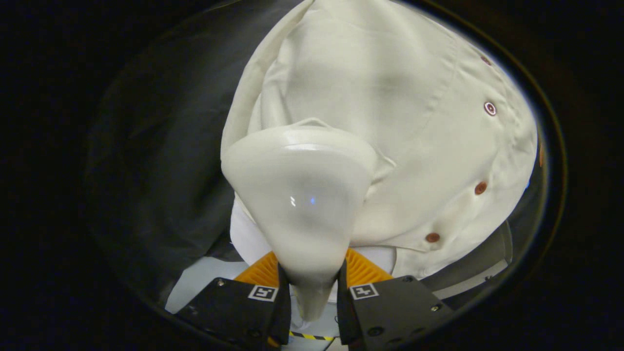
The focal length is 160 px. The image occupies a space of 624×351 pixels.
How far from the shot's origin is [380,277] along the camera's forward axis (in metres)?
0.078

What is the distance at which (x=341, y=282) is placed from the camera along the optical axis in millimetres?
78

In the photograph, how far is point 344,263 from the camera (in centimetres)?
10.2

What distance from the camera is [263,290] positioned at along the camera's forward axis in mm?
60

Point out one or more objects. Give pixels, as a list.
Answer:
- steamer (298, 204)
- shirt (370, 97)

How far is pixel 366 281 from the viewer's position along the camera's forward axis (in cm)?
7.5

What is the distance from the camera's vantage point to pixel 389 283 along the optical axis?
62 mm

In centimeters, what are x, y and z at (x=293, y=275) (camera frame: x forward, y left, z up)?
(9.1, 1.7, -7.8)

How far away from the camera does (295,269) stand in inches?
3.58

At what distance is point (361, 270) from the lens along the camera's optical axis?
0.090 metres
